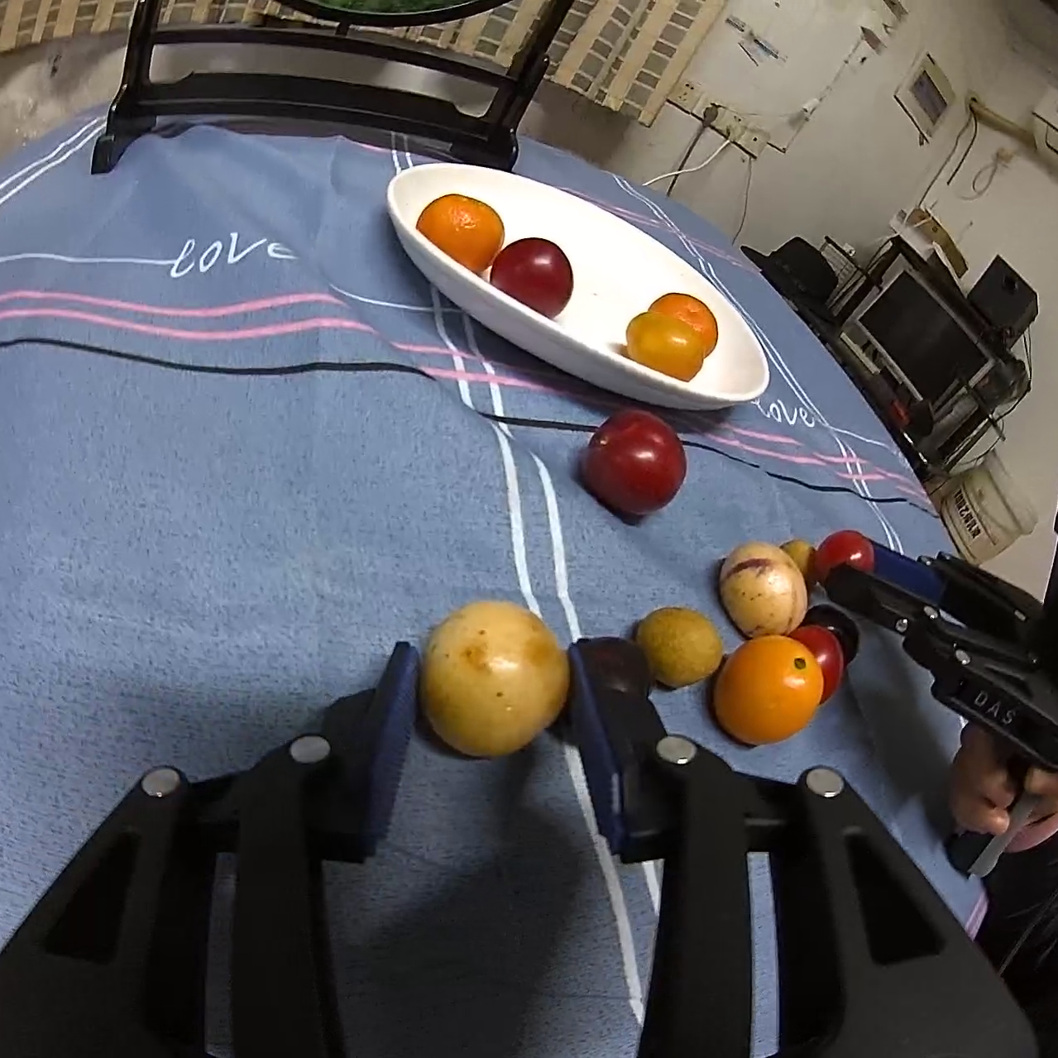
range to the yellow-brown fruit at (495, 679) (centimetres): 10.0
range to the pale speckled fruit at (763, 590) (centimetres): 17.0
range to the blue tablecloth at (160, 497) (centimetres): 12.3
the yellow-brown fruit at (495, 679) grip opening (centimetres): 3.5
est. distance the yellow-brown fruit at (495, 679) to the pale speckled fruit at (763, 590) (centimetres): 12.3
